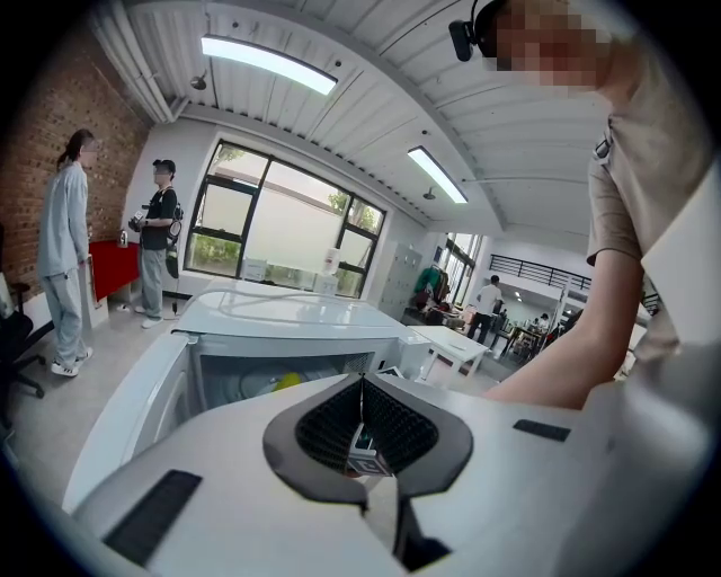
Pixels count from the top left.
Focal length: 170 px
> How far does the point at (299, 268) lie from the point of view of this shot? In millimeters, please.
3240 mm
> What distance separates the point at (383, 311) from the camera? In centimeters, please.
376.1 cm
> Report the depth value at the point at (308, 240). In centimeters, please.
315.6 cm
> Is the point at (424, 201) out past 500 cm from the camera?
No
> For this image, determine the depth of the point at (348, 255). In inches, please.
149.0 in
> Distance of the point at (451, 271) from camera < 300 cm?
No
